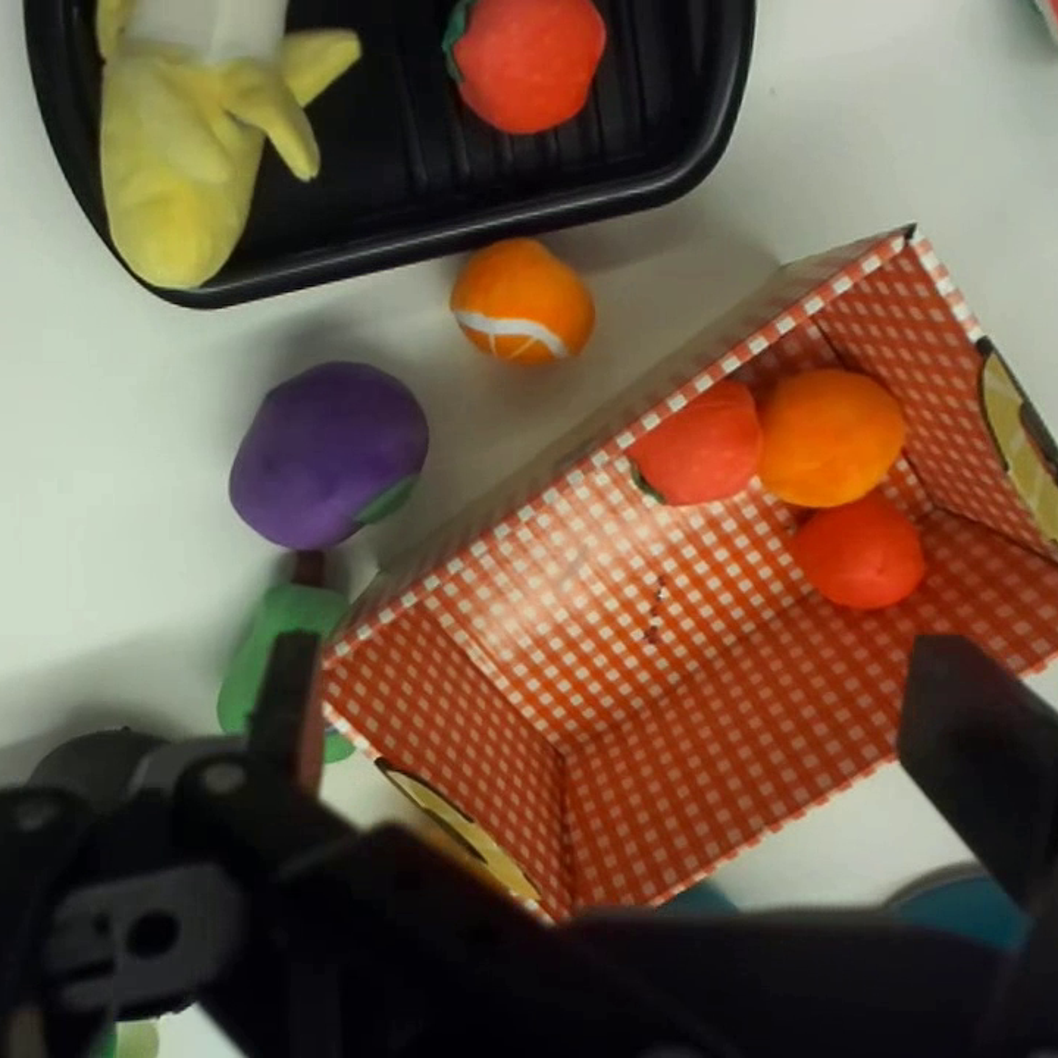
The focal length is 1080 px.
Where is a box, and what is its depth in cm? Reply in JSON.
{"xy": [632, 589], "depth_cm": 49.3}
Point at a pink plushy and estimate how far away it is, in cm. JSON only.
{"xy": [697, 441], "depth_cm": 41.5}
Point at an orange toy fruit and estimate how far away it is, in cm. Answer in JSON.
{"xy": [832, 437], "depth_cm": 41.8}
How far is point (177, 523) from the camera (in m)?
0.489
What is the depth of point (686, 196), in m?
0.433
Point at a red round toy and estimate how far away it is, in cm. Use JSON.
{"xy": [857, 551], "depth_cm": 43.8}
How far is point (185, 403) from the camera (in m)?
0.466
